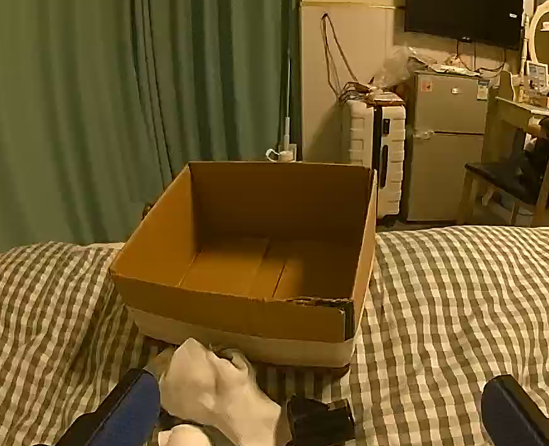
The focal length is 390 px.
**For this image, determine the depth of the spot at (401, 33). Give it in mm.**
1791 mm

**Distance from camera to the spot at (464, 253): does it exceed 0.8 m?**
No

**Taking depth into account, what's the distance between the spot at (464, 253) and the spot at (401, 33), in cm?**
180 cm

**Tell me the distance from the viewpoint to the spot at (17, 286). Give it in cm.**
39 cm

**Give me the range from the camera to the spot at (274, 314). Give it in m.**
0.26 m

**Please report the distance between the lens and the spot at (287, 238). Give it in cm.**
44 cm

